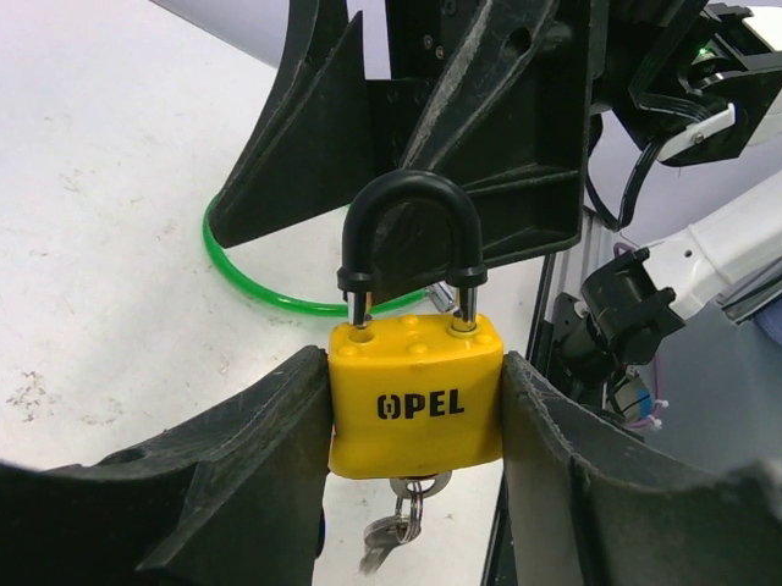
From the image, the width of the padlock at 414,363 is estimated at 4cm.
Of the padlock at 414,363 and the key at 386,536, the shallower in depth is the padlock.
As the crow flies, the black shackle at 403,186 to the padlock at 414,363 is 4cm.
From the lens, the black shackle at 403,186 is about 12cm away.
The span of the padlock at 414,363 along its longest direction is 8cm.
